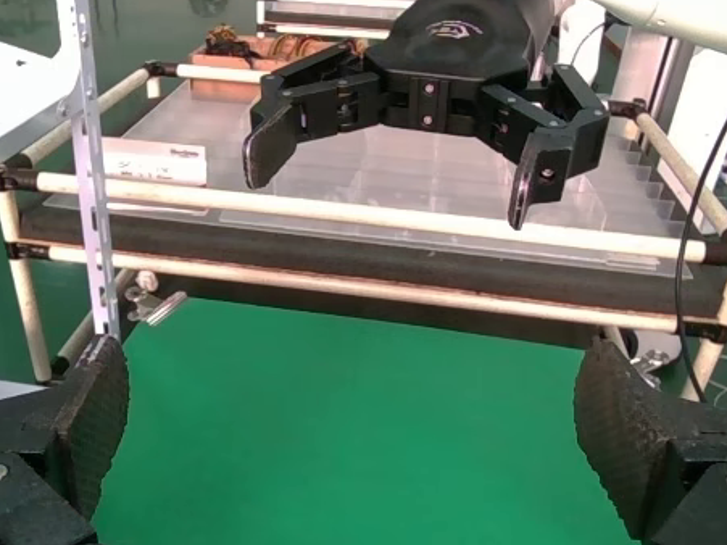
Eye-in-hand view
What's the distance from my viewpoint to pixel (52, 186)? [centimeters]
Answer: Its depth is about 102 cm.
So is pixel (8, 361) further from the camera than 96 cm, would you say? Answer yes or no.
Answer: Yes
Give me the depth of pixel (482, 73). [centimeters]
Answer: 32 cm, roughly.
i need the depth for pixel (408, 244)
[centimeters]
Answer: It's roughly 103 cm from the lens.
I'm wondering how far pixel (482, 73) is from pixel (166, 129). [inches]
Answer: ~42 in
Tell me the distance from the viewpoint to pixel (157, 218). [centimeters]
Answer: Somewhere near 106 cm.
